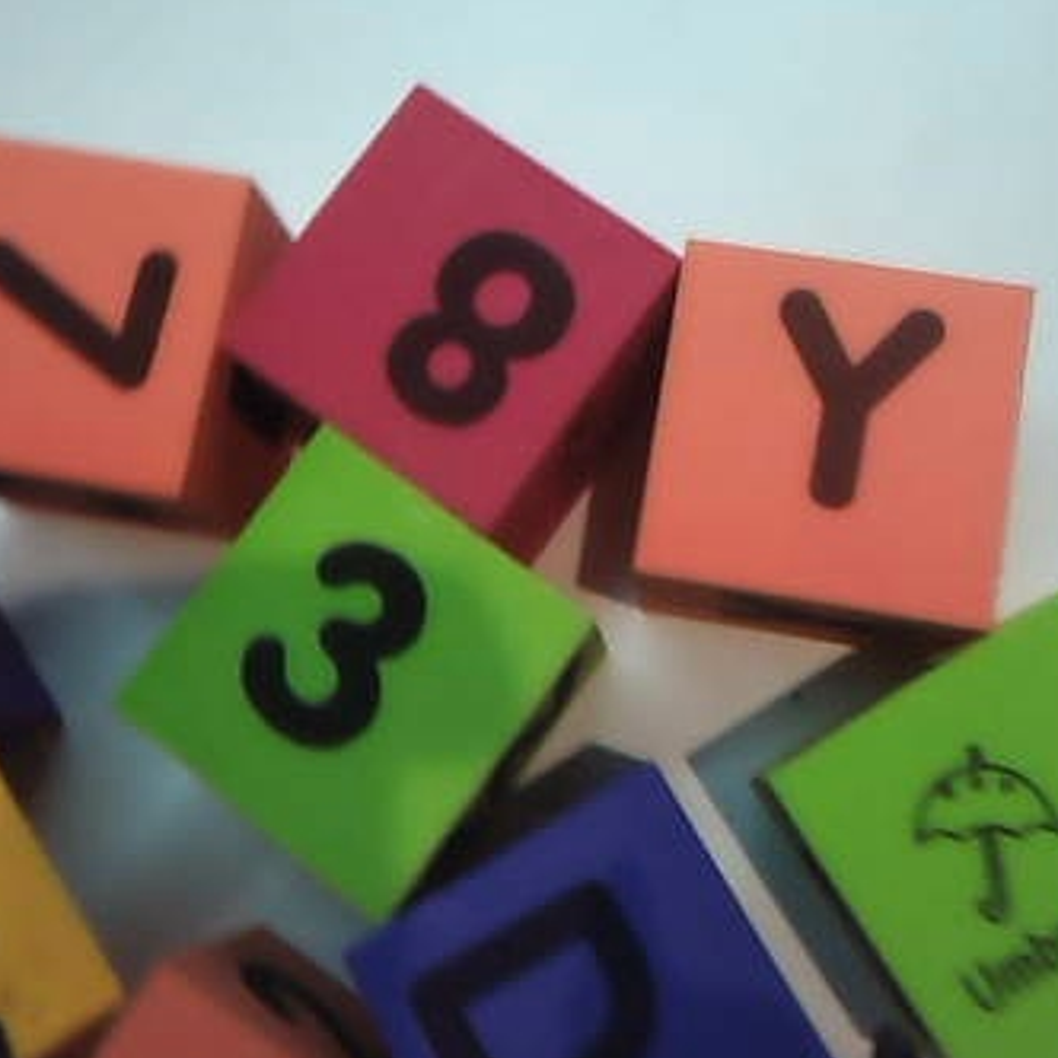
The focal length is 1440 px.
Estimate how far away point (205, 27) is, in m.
0.28
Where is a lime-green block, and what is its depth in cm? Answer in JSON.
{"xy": [1024, 833], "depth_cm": 19.3}
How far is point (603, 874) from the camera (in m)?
0.20
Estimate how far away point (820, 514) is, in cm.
20.3
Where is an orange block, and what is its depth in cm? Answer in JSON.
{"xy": [839, 403], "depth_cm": 20.6}
